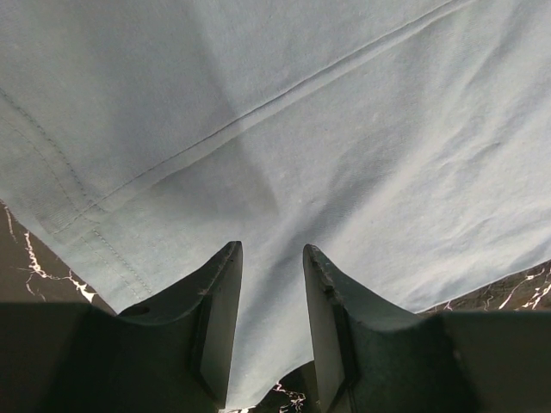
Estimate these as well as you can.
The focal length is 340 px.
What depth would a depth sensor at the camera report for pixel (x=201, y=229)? approx. 16.9 centimetres
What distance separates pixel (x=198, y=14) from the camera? approx. 11.7 centimetres
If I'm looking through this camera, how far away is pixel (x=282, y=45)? approx. 12.9 centimetres
